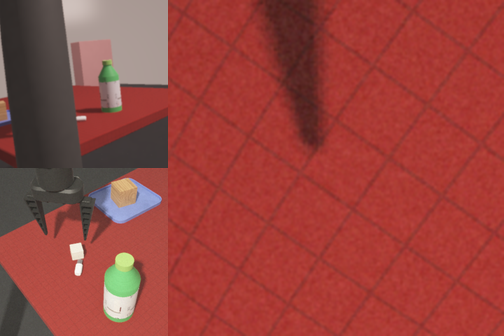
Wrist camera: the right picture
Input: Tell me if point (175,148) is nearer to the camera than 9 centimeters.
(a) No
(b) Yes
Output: (a) No
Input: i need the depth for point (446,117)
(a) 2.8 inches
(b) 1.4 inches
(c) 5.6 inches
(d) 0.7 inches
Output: (c) 5.6 inches
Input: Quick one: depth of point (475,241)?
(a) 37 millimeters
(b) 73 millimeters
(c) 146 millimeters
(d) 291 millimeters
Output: (c) 146 millimeters
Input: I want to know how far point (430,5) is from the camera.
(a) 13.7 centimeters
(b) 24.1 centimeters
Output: (a) 13.7 centimeters
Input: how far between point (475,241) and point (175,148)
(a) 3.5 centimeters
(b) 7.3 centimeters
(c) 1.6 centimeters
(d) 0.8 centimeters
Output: (b) 7.3 centimeters
